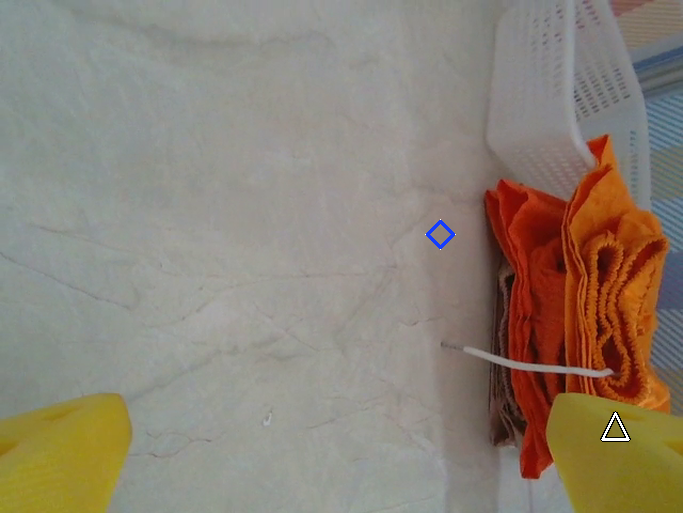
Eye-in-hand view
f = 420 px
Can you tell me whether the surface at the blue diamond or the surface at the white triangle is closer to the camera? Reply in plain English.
The surface at the white triangle, by the look of it.
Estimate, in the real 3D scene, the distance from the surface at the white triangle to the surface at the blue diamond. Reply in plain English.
About 333mm apart.
